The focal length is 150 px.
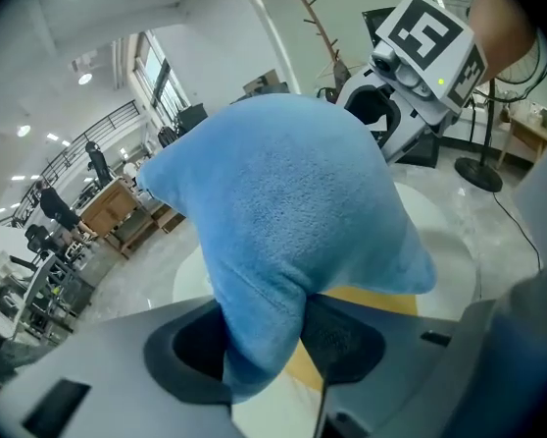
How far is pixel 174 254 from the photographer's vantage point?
3.386 feet

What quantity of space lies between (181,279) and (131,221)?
6.122ft

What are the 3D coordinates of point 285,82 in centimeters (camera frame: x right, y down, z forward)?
(16.6, -158.4, 137.6)

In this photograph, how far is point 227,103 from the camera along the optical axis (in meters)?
2.113

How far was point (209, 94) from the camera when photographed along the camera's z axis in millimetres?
2160

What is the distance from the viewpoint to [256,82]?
1.505m

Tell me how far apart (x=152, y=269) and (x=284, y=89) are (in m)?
2.272

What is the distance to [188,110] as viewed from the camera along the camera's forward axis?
190.1cm

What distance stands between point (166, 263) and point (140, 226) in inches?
41.93

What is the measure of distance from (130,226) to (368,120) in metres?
2.378

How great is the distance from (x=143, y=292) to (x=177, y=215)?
833 millimetres

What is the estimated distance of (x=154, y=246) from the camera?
1272 millimetres

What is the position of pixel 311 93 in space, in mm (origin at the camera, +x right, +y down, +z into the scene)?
(469, -1488, 1445)

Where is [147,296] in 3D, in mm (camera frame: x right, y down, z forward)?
(-897, 558, 784)

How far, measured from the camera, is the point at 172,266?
937 millimetres

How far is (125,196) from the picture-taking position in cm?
115.6

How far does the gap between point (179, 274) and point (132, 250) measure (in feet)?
5.741

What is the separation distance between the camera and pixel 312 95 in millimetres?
1454
